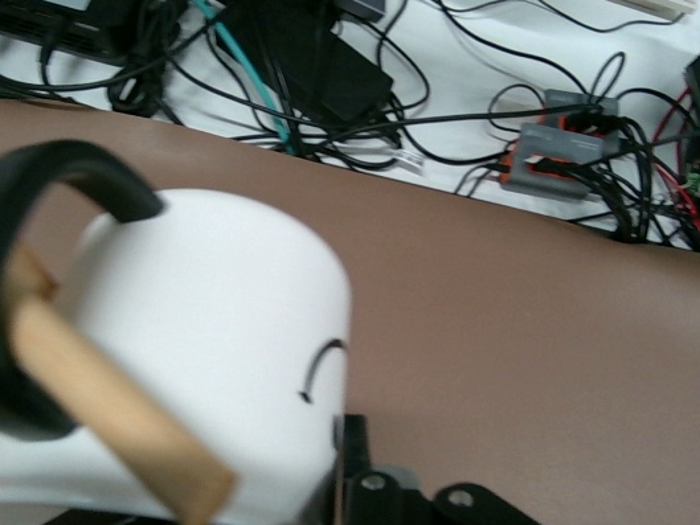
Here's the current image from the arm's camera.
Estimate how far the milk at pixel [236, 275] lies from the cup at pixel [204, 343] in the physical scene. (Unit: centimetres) About 1.9 centimetres, straight-line.
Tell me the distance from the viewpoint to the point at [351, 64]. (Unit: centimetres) Close to 53.3 centimetres.
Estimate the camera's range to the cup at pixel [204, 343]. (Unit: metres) Estimated at 0.109 metres.
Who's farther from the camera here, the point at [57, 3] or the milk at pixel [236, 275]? I'd go with the point at [57, 3].
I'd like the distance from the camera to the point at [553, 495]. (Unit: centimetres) The point at [553, 495] sits about 42.1 centimetres away.
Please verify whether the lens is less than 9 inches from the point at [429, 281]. no
